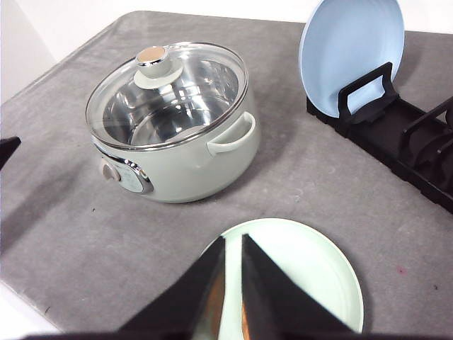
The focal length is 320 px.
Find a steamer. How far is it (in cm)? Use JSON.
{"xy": [190, 163], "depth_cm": 41.0}
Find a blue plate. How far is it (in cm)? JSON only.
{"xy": [350, 49], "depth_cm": 50.7}
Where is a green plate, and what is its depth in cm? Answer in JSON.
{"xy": [319, 276], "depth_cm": 38.5}
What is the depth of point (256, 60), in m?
0.711
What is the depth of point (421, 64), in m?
0.600
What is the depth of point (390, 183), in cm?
45.3
